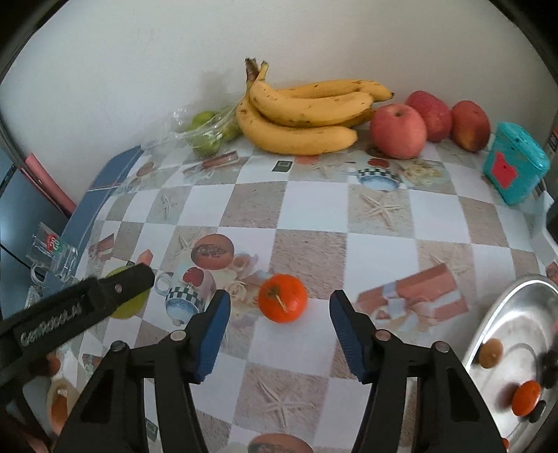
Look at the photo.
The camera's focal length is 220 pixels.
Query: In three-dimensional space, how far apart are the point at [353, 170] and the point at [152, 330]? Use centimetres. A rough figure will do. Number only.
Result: 28
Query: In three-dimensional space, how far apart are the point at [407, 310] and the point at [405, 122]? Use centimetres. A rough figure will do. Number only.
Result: 19
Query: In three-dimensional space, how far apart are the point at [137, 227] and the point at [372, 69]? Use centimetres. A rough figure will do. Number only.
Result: 44
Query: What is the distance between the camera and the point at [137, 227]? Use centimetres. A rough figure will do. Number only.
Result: 27
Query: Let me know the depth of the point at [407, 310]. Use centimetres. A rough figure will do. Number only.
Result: 14
